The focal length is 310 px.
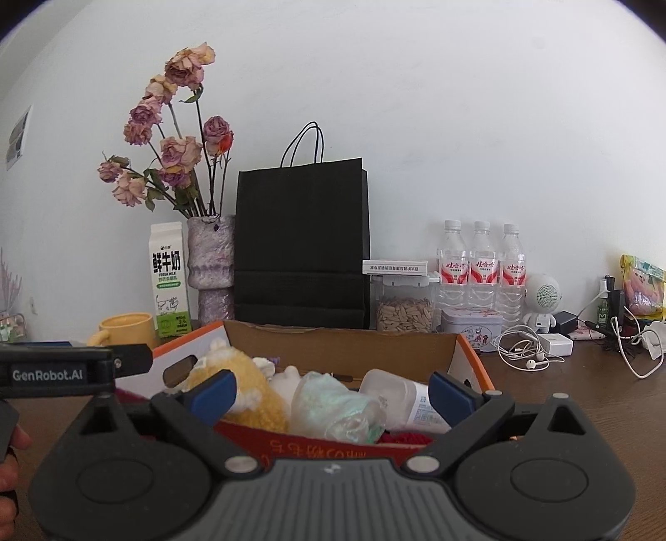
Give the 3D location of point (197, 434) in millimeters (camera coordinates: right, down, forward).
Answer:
(-33, 32, 65)

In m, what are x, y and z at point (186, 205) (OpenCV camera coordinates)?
(-0.306, -0.197, 0.572)

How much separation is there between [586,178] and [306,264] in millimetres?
663

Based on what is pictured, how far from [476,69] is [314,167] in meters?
0.459

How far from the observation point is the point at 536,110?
486 millimetres

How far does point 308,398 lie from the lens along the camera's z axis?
0.186m

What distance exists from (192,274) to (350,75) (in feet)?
1.836

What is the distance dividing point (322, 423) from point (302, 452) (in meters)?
0.023

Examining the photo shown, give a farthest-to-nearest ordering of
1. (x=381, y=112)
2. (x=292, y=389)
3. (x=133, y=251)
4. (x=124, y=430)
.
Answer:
(x=133, y=251) > (x=381, y=112) > (x=292, y=389) > (x=124, y=430)

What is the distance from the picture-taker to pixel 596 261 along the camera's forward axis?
0.512 meters

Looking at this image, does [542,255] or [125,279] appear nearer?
[542,255]

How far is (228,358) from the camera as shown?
19.8 centimetres

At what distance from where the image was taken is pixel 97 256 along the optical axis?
80.7 cm

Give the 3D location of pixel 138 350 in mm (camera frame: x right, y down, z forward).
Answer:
(-113, 29, 153)

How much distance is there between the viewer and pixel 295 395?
0.633 feet

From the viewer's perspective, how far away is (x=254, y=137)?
2.079 feet

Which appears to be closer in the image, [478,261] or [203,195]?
[478,261]

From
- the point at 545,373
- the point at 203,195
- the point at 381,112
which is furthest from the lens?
the point at 203,195

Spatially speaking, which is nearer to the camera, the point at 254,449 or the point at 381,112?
the point at 254,449

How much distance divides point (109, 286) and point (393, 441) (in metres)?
0.986

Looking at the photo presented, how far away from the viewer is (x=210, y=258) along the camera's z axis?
0.572 meters

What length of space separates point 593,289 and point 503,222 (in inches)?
11.19

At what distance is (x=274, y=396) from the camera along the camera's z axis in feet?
0.689
